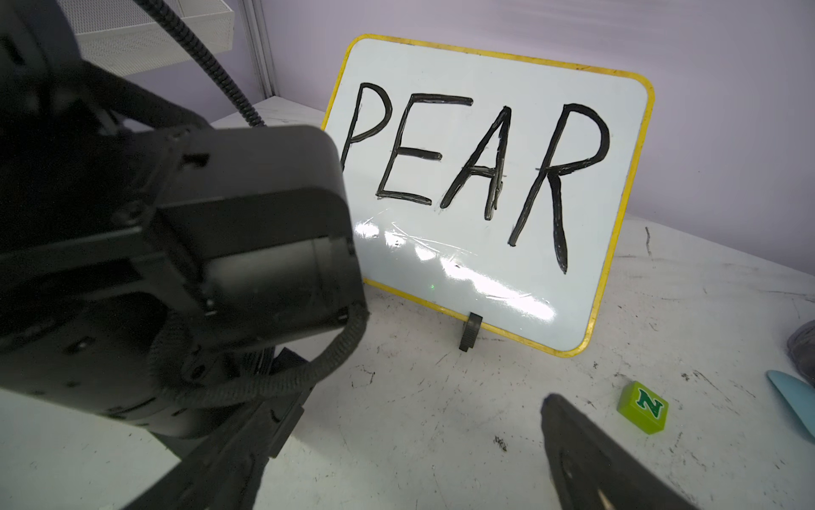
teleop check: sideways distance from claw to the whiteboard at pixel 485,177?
8.9 cm right.

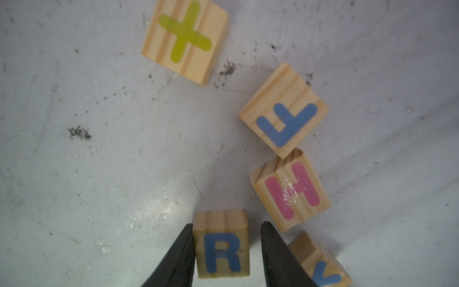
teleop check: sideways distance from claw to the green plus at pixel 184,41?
1.9 cm left.

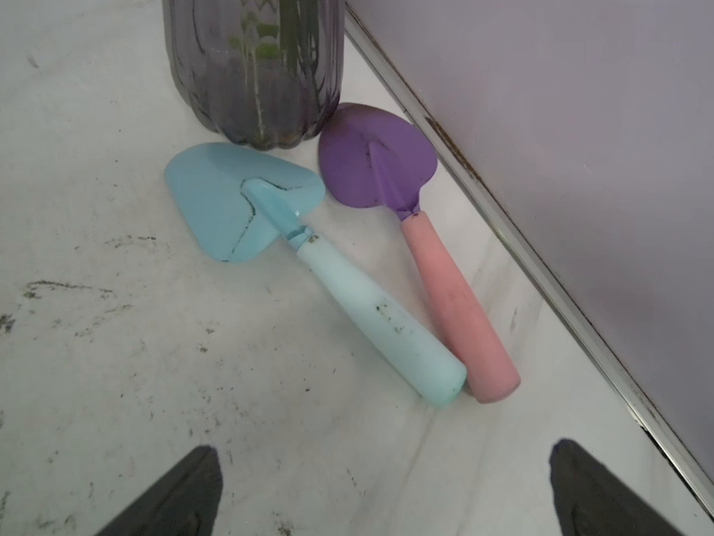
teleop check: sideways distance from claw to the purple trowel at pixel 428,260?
2.4 cm right.

